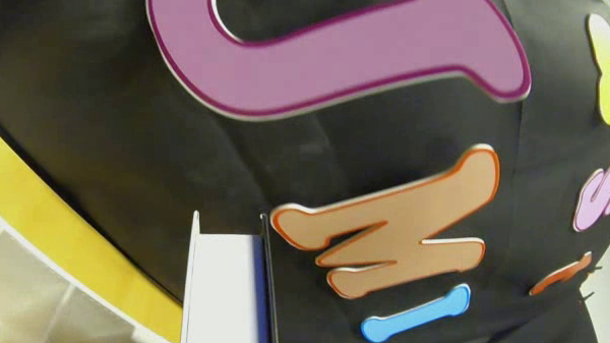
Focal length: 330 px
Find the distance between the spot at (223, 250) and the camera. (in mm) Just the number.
139

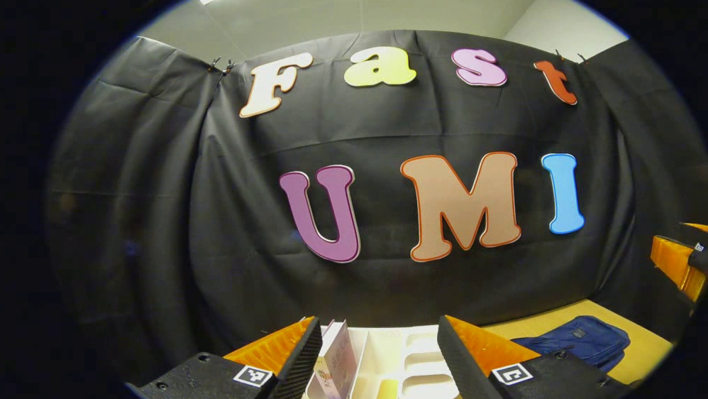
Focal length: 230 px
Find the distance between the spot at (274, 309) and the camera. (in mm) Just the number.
681

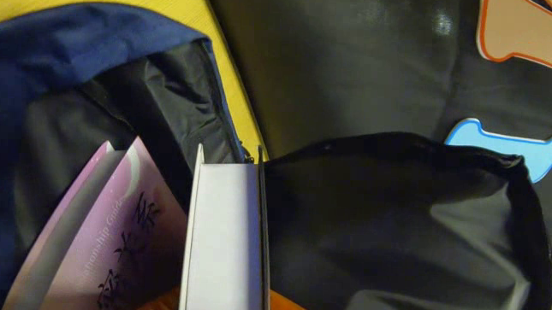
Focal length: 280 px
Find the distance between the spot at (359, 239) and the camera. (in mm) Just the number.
168

